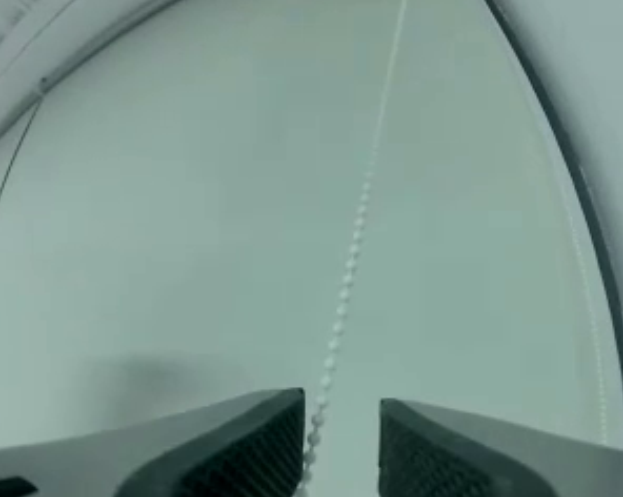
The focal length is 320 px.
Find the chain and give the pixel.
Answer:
(342, 302)

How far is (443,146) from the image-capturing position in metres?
0.371

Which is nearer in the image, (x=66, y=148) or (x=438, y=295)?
(x=438, y=295)

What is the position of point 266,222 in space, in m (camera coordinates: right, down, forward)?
(-0.062, -0.036, 0.435)

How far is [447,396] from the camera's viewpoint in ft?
0.932

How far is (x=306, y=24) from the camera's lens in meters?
0.558

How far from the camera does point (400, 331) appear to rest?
324mm

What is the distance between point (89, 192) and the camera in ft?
2.110

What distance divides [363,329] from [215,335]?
197mm

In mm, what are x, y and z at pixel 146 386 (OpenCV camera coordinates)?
(-246, 202, 431)

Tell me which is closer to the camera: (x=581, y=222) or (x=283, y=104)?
(x=581, y=222)

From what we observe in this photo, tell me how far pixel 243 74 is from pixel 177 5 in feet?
1.949

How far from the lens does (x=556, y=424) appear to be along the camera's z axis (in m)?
0.233

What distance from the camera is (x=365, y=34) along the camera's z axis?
48.9cm

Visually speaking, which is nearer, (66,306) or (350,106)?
(350,106)

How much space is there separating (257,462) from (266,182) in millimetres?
416

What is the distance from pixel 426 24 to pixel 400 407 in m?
0.583

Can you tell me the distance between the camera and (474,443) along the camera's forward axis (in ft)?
0.215
